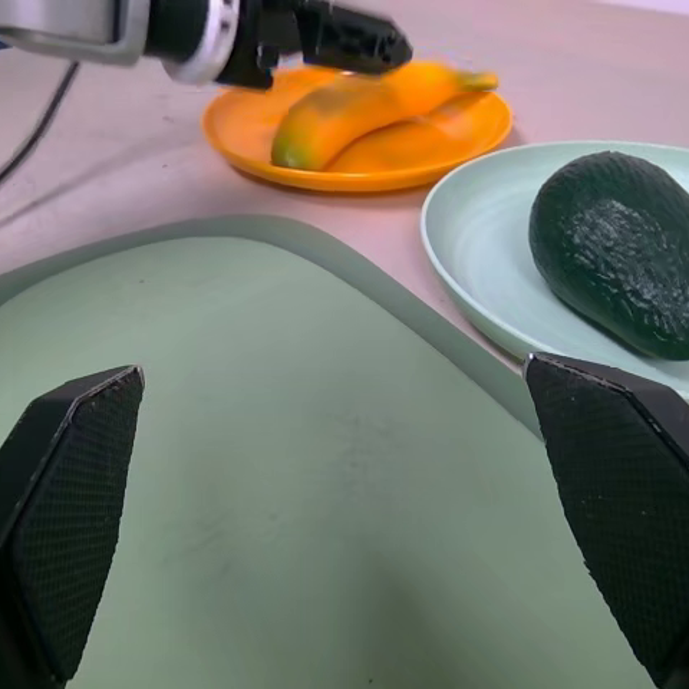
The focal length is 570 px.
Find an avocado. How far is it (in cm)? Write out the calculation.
Position in the image: (626, 253)
Opposite edges: (591, 319), (681, 187)
Apparent size = sqrt((681 - 591)**2 + (319 - 187)**2) = 160 px
Physical size ~ 6.1 cm
Depth = focal length * physical size / apparent size = 570 * 6.1 / 160 = 21.7 cm
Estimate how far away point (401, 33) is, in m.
0.29
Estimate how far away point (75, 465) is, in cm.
7.2
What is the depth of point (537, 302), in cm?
23.2
